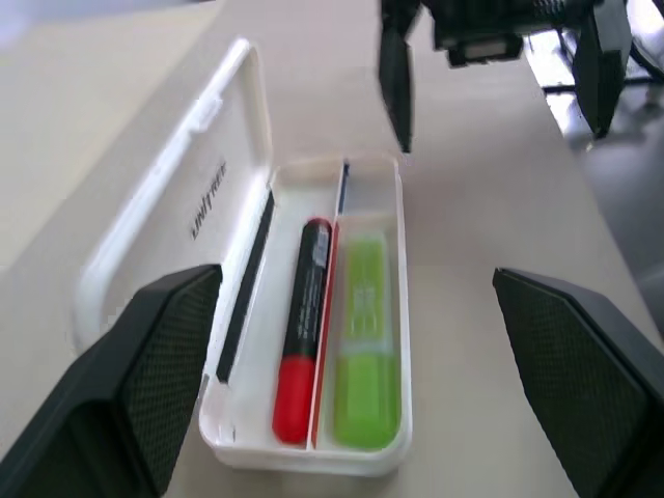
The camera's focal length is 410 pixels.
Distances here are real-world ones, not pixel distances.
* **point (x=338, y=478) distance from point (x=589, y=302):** 12.8 cm
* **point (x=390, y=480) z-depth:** 15.7 cm
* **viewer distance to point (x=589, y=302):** 7.3 cm
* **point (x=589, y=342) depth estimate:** 6.7 cm
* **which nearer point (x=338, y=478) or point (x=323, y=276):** point (x=338, y=478)
